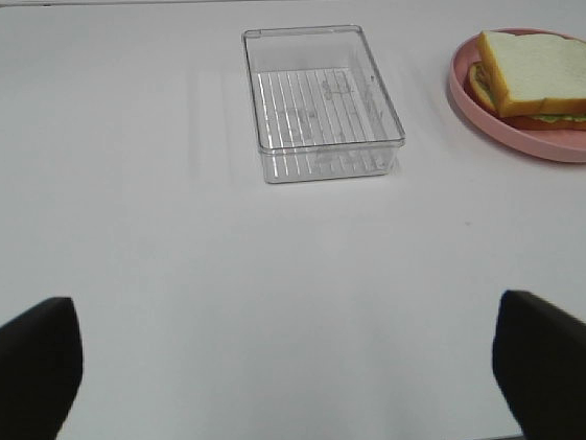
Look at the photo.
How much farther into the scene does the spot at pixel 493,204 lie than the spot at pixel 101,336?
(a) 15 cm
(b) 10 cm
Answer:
(b)
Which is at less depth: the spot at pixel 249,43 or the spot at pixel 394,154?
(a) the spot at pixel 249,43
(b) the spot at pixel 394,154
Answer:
(b)
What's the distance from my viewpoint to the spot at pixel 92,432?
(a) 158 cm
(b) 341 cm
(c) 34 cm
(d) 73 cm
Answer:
(c)
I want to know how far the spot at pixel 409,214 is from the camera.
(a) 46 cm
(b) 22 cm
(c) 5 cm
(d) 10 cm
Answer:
(a)
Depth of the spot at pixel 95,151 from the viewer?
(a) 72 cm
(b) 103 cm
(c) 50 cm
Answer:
(c)
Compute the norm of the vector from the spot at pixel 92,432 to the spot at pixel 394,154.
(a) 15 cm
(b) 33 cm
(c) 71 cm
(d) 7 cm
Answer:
(b)
